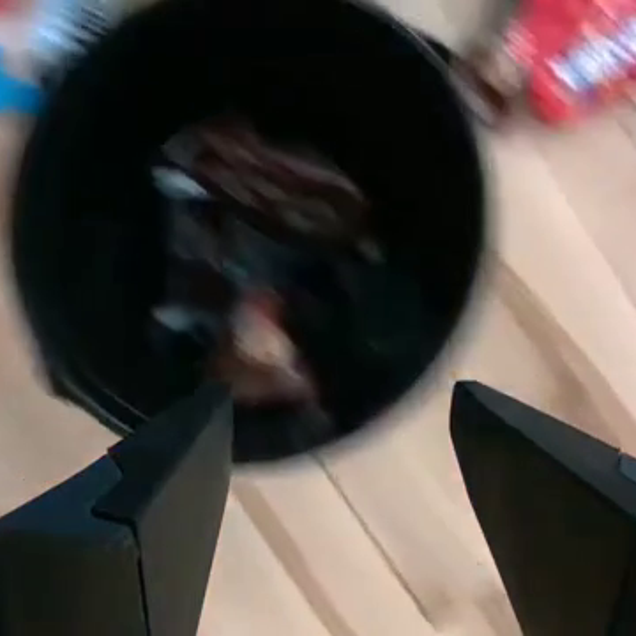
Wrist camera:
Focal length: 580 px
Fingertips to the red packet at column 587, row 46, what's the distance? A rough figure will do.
0.25 metres
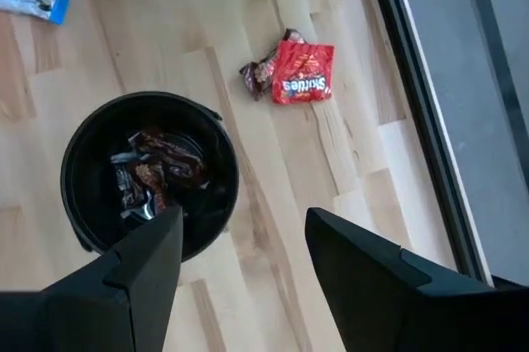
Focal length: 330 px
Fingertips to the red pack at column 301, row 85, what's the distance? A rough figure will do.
0.32 metres
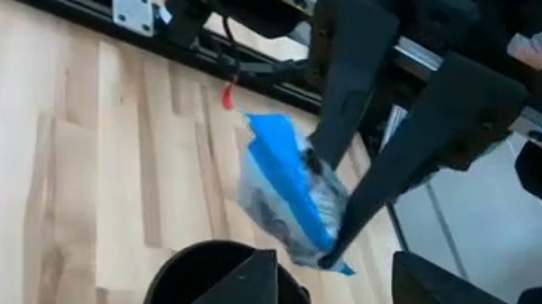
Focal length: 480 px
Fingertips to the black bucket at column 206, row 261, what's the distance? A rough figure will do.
0.27 metres
